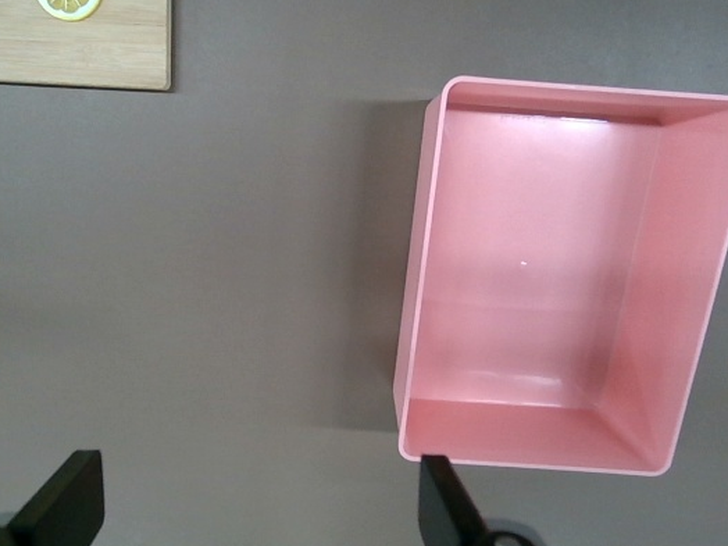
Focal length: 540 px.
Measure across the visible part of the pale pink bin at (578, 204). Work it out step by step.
True span ≈ 32.1 cm
Opposite edges: (554, 467), (583, 86)
Span in the image = √((583 − 554)² + (467 − 86)²) = 382 px
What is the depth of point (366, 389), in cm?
56.6
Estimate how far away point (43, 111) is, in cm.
50.5
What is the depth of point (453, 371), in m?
0.56
